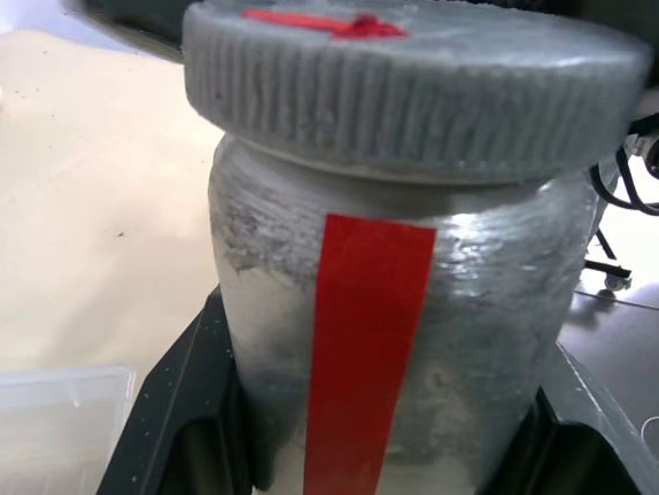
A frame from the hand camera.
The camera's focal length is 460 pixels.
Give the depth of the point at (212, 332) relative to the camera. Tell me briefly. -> Maybe 6.9 cm.
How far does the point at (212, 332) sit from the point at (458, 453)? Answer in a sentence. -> That's roughly 3.9 cm.
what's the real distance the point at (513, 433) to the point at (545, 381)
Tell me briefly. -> Best guess: 0.9 cm.
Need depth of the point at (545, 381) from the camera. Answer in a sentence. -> That's 6.3 cm.
